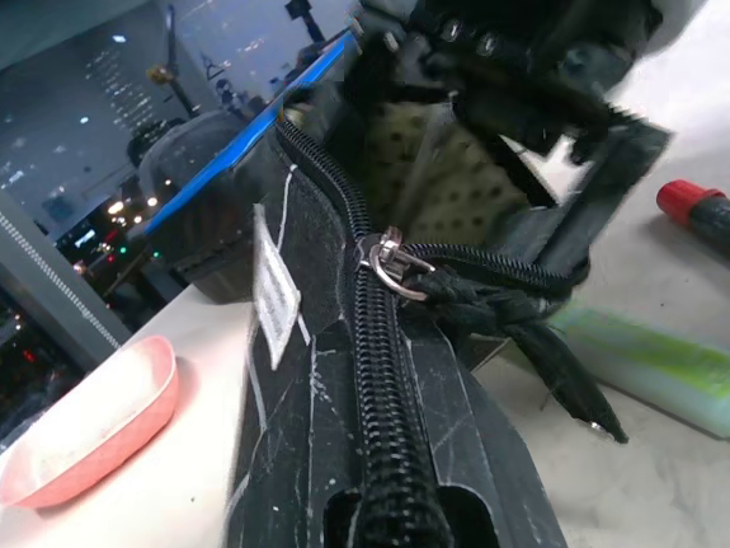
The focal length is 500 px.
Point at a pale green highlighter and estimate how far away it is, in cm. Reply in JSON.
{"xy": [646, 363], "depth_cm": 16.5}
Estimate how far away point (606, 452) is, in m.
0.157
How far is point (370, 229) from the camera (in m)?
0.094
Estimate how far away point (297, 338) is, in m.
0.100
